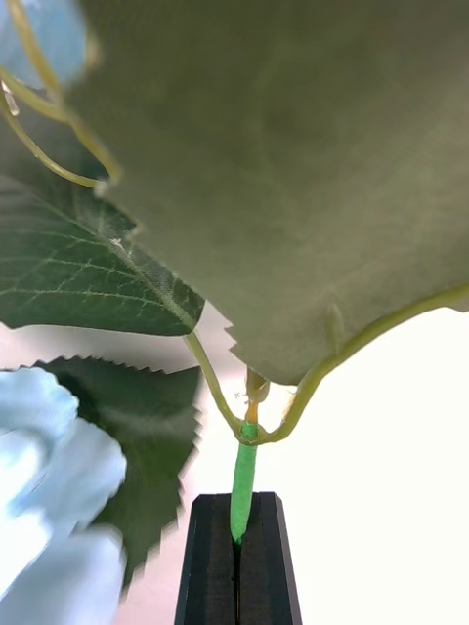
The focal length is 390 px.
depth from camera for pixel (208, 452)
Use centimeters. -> 13.7
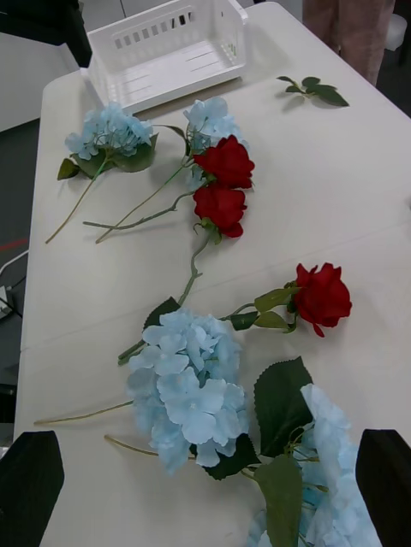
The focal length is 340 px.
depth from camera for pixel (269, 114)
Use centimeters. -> 67.9
